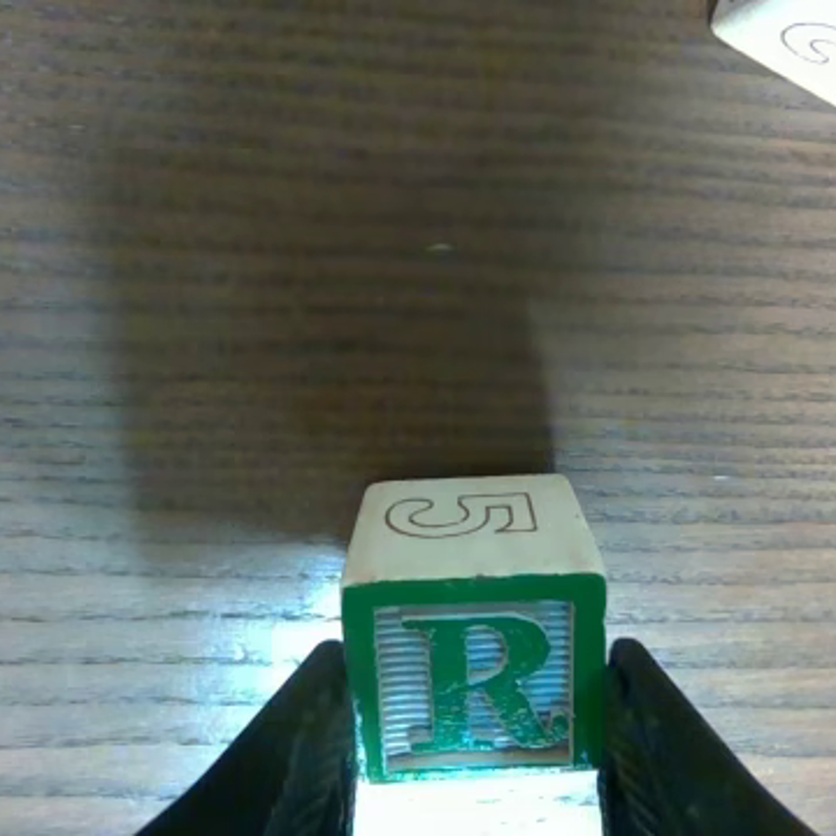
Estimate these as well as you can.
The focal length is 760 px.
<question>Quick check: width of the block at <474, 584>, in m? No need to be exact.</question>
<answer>Close to 0.03 m.</answer>
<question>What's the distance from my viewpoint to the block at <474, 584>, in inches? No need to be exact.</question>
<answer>It's about 3 in away.</answer>
